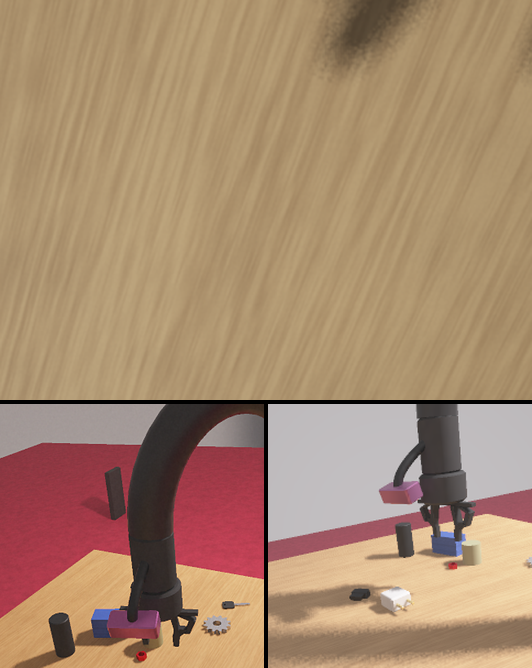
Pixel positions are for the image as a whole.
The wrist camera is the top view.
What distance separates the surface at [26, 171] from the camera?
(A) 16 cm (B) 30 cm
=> A
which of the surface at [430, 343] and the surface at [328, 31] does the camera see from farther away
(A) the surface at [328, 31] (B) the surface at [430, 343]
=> B
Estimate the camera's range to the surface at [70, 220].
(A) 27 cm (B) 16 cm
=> B
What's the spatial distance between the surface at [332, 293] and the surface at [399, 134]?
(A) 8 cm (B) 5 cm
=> B
